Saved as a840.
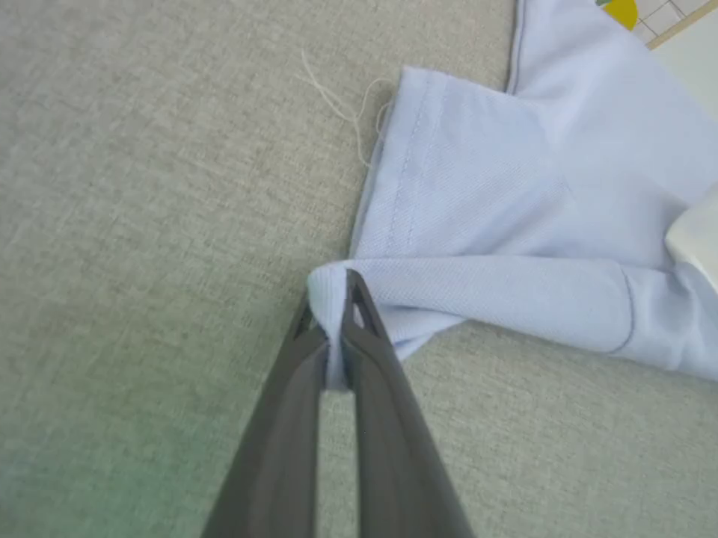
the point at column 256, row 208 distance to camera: 11.4 centimeters
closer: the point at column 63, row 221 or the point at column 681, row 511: the point at column 63, row 221
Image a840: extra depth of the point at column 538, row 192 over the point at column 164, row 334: 5.9 centimeters
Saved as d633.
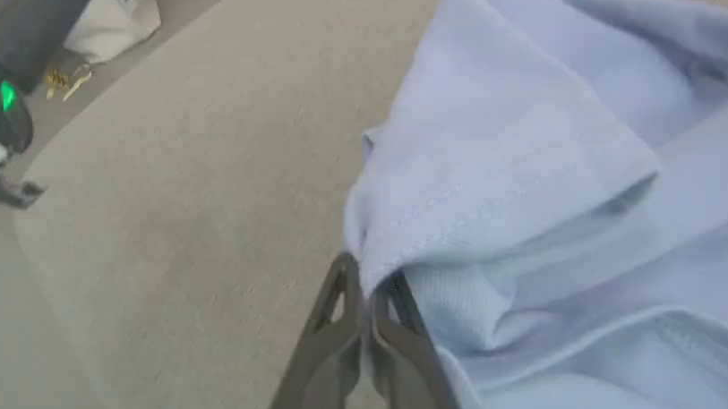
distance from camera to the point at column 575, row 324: 14.4 centimeters
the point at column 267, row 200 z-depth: 28.4 centimeters
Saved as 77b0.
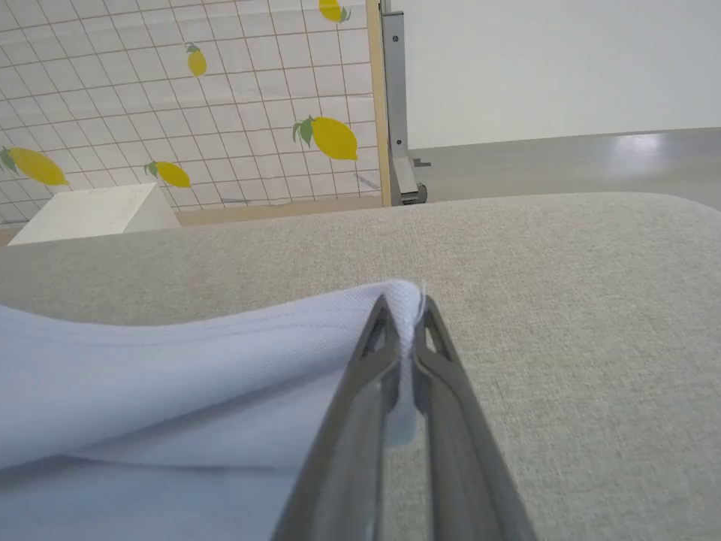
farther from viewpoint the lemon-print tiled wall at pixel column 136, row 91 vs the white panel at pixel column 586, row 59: the white panel
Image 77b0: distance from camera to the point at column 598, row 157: 97.1 centimeters
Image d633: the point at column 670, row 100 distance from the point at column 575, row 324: 11.4 centimeters
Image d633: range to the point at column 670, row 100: 19.2 centimeters
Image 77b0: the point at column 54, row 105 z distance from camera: 68.2 centimeters
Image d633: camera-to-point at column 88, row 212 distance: 34.4 centimeters
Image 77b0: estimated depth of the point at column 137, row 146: 74.2 centimeters
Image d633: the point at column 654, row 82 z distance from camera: 19.0 centimeters
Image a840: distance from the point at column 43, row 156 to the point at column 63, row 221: 2.0 centimeters
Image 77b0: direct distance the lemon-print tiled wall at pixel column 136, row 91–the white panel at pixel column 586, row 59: 92.6 centimeters
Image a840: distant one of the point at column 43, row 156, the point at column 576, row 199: the point at column 576, row 199
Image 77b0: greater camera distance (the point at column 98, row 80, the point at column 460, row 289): the point at column 98, row 80
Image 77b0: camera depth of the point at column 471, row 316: 19.5 centimeters
